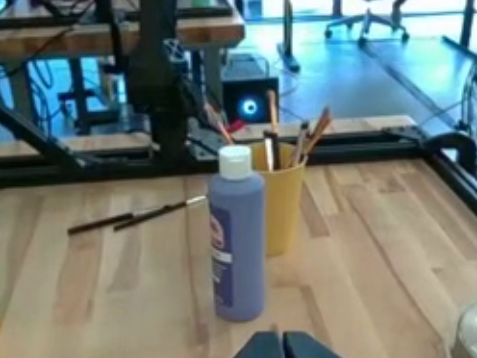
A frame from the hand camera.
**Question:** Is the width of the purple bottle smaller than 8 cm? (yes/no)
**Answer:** yes

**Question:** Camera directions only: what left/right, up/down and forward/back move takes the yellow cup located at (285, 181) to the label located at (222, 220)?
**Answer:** left: 6.3 cm, down: 4.5 cm, back: 9.7 cm

